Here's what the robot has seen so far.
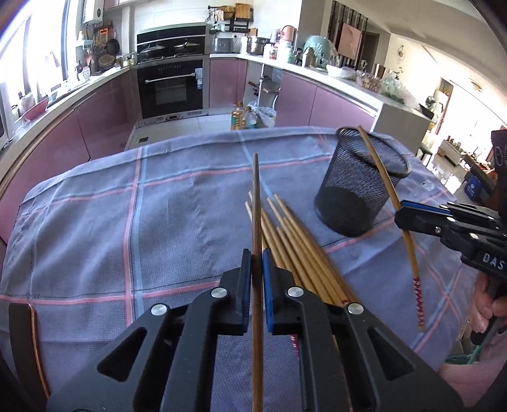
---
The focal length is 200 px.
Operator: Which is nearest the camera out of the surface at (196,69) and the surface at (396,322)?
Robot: The surface at (396,322)
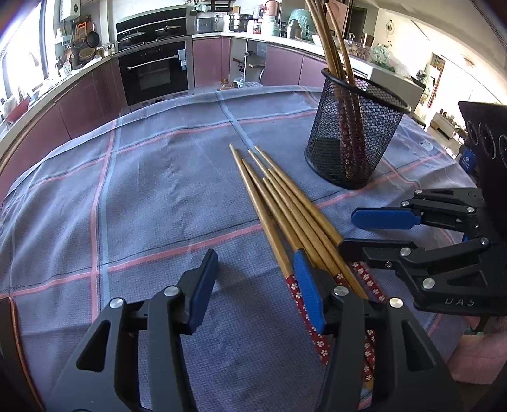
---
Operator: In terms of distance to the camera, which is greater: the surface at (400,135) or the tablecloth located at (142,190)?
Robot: The surface at (400,135)
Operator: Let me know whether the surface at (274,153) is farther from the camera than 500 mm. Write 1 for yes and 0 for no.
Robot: 0
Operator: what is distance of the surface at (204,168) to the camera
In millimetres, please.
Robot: 178 mm
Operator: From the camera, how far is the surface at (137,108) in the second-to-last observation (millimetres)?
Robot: 1742 mm
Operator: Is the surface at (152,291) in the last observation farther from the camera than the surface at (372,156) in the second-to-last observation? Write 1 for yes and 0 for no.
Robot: 0
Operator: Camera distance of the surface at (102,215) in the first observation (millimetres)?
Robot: 183 mm
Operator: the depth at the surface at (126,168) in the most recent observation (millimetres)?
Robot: 170 mm
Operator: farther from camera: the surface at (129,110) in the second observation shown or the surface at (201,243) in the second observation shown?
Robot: The surface at (129,110) in the second observation shown
